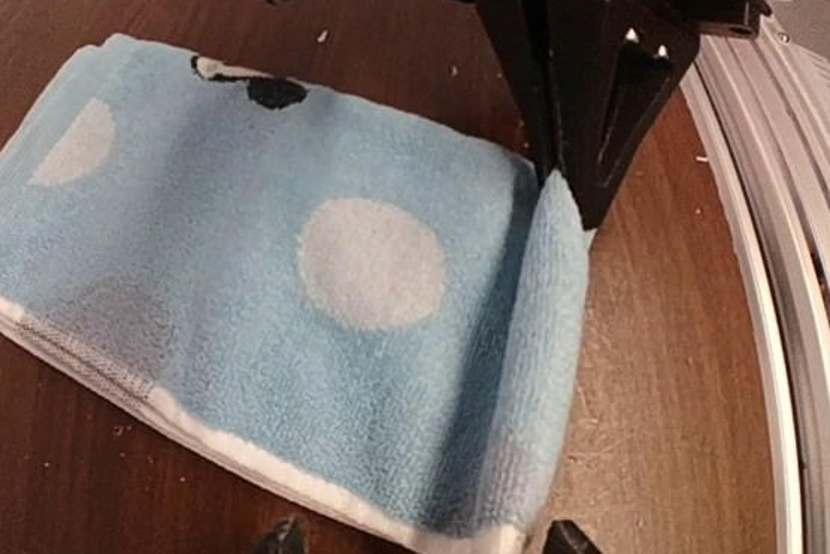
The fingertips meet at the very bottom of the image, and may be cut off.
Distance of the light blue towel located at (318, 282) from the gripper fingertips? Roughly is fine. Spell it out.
three inches
